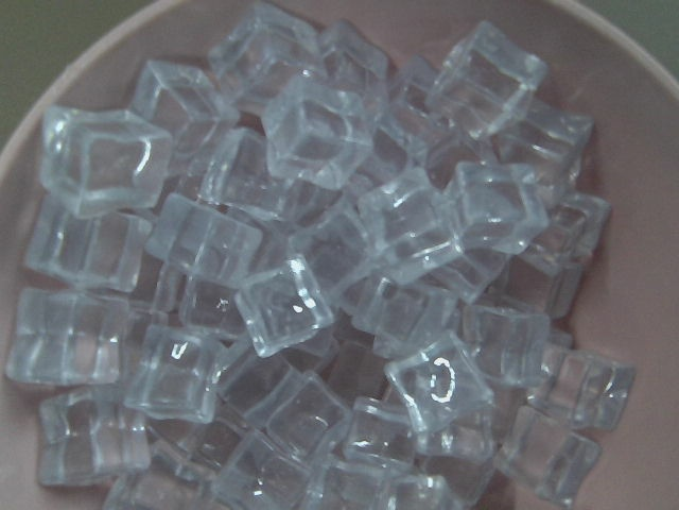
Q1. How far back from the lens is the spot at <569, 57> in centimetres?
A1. Around 14 cm.

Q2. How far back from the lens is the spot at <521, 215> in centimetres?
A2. Around 15 cm.

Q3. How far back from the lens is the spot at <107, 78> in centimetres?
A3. Around 13 cm.

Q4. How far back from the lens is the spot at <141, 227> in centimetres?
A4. Around 15 cm.

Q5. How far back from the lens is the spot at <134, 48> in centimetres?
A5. Around 13 cm.

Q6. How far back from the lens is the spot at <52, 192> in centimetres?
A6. Around 13 cm.

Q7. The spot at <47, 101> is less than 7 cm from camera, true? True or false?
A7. false

